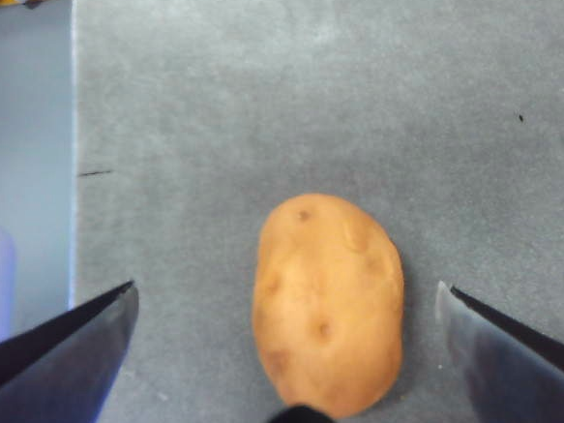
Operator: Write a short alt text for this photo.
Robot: Gripper above a single potato
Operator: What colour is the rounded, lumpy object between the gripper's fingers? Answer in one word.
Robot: Orange
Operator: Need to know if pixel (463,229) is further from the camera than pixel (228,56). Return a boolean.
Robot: false
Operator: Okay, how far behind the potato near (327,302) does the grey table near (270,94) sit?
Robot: around 10.0 cm
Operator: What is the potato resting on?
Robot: A flat grey surface
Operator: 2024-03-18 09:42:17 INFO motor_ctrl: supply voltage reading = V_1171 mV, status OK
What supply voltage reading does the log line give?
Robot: V_1171 mV
